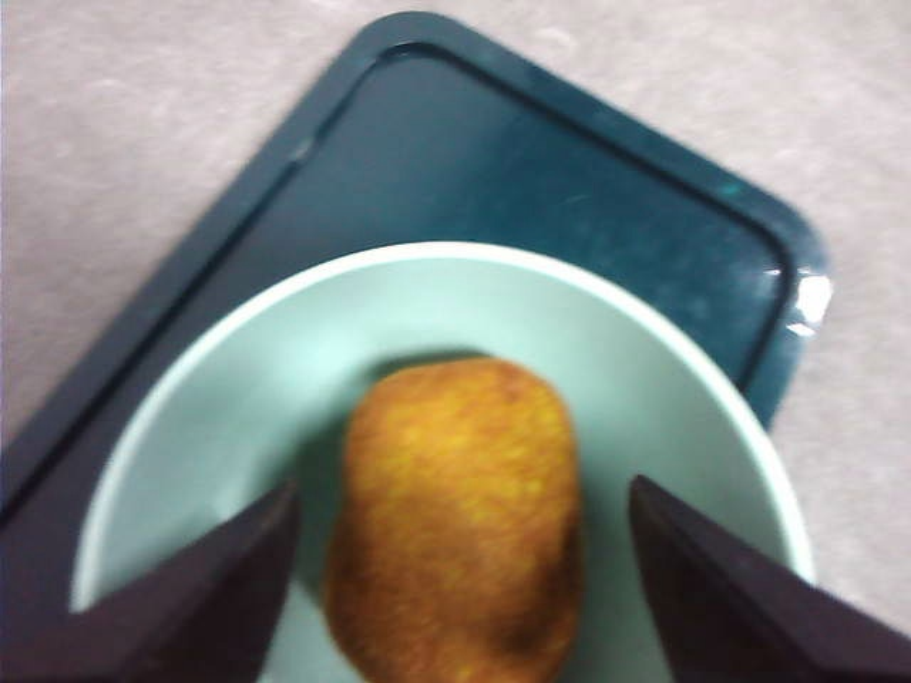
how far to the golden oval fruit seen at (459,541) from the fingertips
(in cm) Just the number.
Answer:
0.9
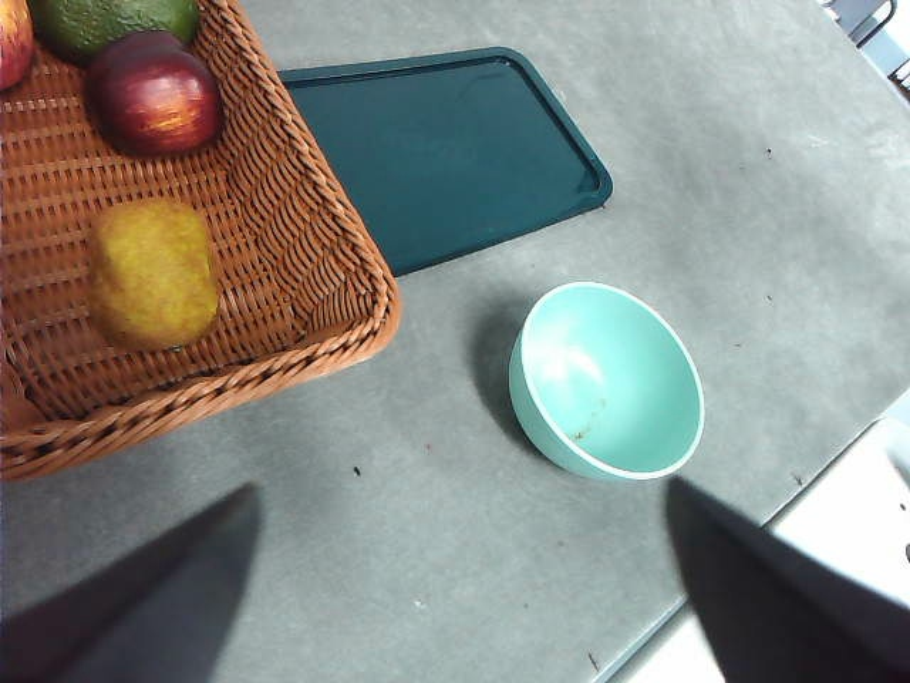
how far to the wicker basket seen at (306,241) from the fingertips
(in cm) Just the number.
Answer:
24.8
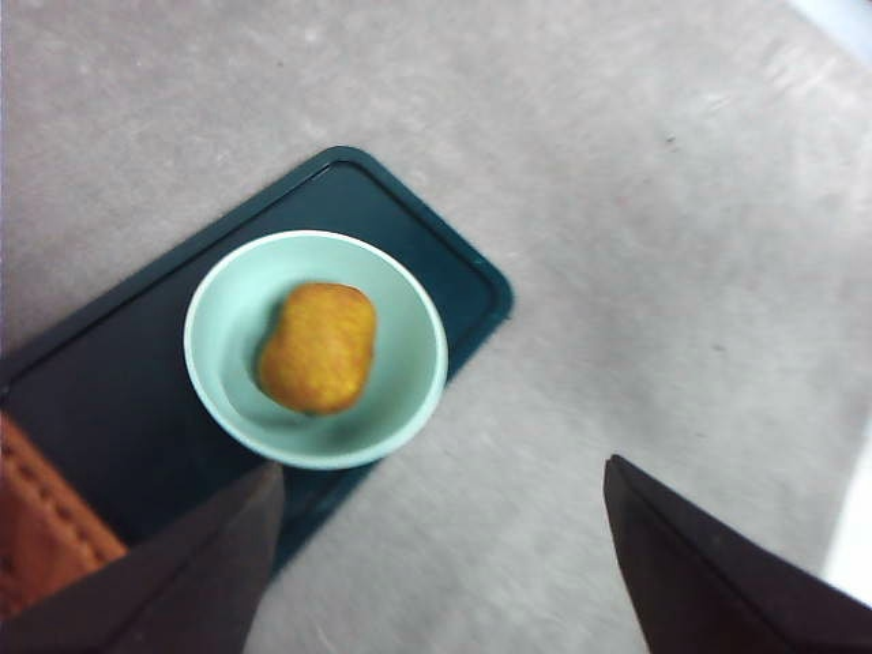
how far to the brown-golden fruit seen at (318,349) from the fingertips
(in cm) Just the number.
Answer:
19.2
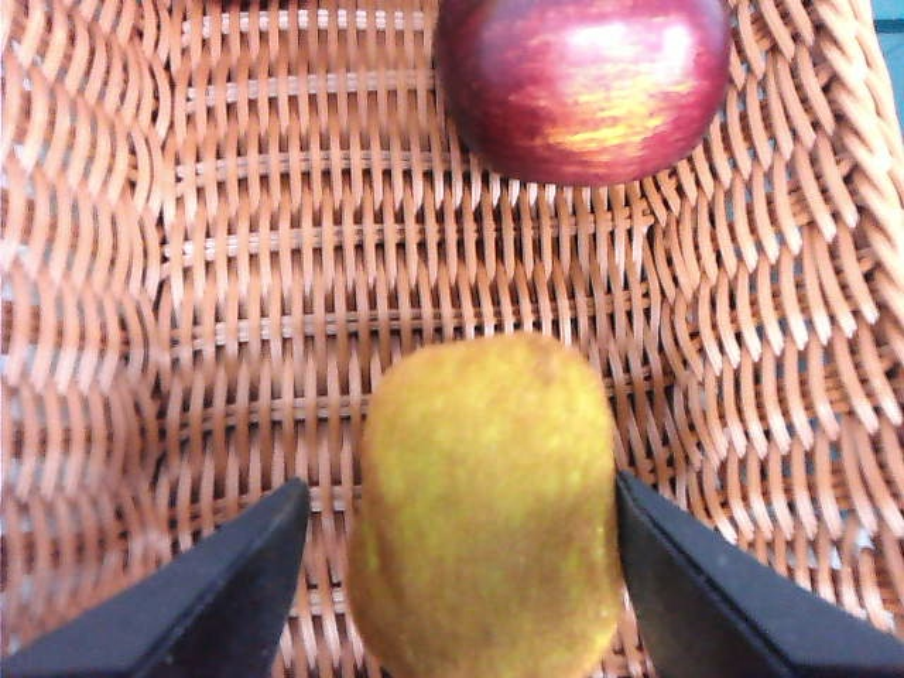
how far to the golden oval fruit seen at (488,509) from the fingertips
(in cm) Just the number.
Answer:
1.4
